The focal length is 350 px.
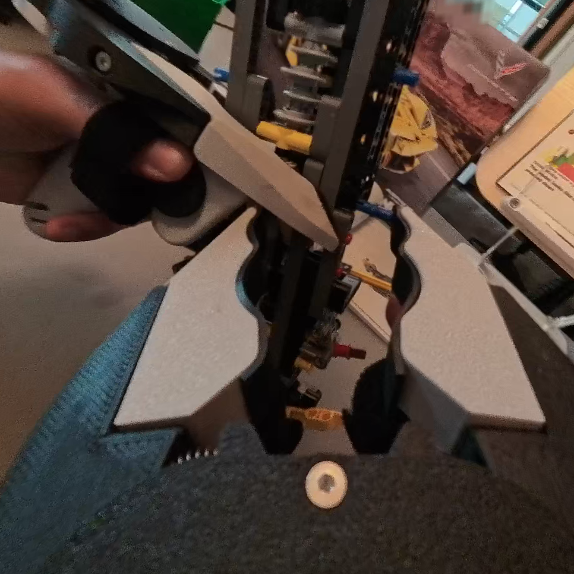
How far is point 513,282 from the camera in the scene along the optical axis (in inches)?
78.35

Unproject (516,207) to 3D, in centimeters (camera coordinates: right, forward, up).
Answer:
(28.5, 38.1, 9.9)

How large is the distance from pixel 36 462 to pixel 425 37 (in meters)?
0.501

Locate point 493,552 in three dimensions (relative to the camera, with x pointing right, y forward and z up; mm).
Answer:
(26, 45, -33)

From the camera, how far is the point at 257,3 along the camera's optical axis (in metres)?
0.109

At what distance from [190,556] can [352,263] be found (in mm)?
343

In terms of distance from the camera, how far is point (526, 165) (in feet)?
1.251

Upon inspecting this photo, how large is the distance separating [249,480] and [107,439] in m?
0.028

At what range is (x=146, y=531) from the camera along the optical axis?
5.3cm

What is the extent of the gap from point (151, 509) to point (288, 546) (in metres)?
0.019

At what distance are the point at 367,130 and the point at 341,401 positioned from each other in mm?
202

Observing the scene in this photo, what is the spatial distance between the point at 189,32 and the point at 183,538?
2.007 ft

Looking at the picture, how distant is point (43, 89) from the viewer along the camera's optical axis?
13.0 centimetres

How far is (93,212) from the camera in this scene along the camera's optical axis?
175mm

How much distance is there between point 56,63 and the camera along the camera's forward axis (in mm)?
132

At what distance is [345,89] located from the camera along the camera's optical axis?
11.1 cm

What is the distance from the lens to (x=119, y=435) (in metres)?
0.068

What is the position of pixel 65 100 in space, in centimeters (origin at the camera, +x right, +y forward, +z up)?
(-7.8, 13.0, 6.9)
